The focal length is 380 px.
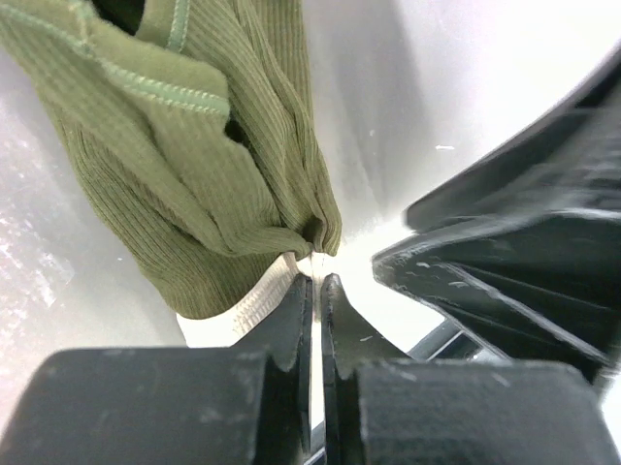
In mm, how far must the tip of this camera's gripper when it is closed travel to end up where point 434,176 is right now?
80

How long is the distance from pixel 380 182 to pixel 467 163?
0.172ft

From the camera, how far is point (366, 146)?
0.526 ft

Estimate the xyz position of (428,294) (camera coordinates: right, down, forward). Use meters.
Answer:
(0.040, 0.022, 0.133)

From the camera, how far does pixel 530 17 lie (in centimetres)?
18.1

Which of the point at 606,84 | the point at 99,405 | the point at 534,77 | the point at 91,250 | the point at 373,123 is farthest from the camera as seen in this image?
the point at 534,77

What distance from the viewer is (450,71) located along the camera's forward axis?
0.554 feet

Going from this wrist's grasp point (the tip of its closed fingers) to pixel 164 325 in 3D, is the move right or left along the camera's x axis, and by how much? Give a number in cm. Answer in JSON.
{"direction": "left", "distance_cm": 5.8}

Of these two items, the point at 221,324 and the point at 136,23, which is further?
the point at 221,324

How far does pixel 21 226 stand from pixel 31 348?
0.137 ft

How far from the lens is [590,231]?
8.6 centimetres

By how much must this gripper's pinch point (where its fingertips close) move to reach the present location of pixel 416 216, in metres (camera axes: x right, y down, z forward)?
(0.041, -0.026, 0.009)

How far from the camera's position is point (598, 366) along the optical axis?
96 mm

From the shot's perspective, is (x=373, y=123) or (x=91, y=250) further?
(x=373, y=123)

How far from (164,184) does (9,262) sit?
2.22 inches

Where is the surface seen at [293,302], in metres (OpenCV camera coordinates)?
(-0.006, 0.020, 0.109)

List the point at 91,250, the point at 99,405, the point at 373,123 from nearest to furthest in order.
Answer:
1. the point at 99,405
2. the point at 91,250
3. the point at 373,123

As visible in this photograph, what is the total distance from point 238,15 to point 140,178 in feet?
0.189

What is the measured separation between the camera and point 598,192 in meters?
0.069

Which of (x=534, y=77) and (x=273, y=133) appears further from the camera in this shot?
(x=534, y=77)

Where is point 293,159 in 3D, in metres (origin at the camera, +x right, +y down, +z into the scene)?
(-0.007, -0.025, 0.127)

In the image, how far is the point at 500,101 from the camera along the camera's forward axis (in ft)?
0.614

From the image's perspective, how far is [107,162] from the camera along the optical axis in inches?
4.08

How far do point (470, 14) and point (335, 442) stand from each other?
0.178 meters

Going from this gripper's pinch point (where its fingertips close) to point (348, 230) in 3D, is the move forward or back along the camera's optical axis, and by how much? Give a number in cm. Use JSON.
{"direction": "forward", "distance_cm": 1.9}

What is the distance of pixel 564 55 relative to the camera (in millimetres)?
199

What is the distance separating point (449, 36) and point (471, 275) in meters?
0.111
